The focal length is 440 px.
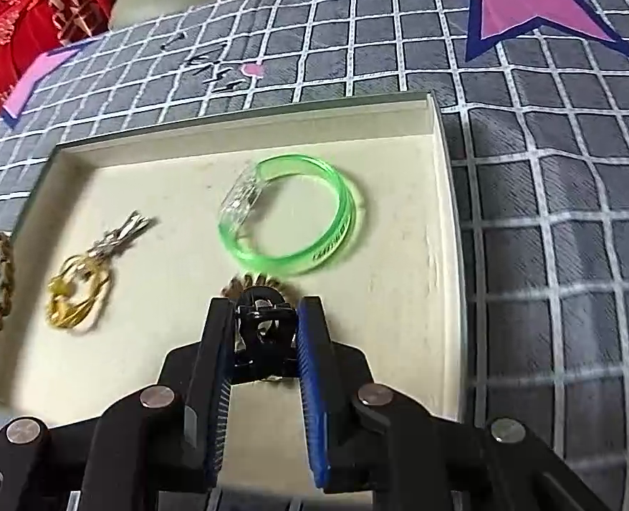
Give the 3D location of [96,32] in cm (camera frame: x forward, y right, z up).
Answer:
(82.1, -49.2, 50.2)

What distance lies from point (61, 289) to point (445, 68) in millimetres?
310

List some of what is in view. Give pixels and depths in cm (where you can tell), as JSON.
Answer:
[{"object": "braided tan bracelet", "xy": [6, 280]}, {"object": "silver clip", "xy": [124, 240], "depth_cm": 27.5}, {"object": "green bangle", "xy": [296, 215]}, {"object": "small black clip", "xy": [267, 337], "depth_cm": 12.0}, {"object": "shallow cream tray", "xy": [446, 215], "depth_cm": 21.3}]

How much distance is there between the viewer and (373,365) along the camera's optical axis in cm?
20.5

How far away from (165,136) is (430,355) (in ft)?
0.729

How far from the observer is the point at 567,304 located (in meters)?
0.193

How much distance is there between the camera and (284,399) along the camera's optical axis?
20.6cm

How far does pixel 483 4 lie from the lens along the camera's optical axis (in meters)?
0.316

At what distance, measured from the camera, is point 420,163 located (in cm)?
25.3

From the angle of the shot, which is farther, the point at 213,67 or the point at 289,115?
the point at 213,67

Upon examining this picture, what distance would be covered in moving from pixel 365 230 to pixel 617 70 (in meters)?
0.237

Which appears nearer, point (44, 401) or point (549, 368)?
point (549, 368)

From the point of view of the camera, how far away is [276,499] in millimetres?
184

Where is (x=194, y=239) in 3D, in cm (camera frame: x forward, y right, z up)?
(26.3, -7.3, 0.9)

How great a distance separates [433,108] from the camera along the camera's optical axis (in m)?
0.235

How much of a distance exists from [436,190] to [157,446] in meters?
0.210

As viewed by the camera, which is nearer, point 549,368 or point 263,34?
point 549,368

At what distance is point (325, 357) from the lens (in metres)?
0.092
